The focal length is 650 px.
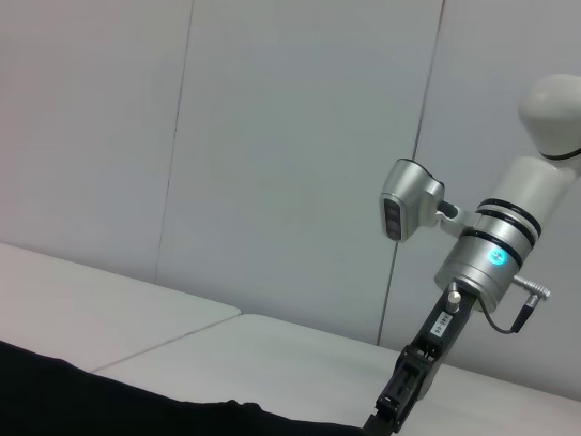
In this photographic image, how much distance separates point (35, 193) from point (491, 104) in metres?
0.700

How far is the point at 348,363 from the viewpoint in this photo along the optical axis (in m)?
0.775

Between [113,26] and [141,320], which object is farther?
[113,26]

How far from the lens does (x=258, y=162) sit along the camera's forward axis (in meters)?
0.927

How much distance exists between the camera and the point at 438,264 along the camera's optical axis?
0.860 m

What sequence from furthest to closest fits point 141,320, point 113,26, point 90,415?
point 113,26
point 141,320
point 90,415

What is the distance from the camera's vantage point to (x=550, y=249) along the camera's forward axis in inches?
32.01

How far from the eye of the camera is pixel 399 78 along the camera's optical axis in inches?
33.90

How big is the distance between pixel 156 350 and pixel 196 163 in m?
0.338

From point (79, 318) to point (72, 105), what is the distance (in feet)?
1.280

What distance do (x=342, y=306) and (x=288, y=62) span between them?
1.133 ft

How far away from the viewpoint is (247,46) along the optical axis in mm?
920

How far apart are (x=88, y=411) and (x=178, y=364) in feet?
0.505

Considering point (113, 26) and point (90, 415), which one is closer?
point (90, 415)

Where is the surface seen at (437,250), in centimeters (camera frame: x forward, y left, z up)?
(86.0, -19.1, -4.2)

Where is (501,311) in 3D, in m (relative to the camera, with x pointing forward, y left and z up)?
(0.844, -0.269, -0.119)

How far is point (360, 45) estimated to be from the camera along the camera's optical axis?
0.874 meters

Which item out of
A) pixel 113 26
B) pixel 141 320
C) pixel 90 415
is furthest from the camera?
pixel 113 26

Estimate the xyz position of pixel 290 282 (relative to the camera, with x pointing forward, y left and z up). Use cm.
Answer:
(92.4, 0.0, -9.2)

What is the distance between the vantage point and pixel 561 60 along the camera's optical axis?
804 mm

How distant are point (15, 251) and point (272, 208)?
0.437 meters

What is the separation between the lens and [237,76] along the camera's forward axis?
928 mm

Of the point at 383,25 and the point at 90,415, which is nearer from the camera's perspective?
the point at 90,415
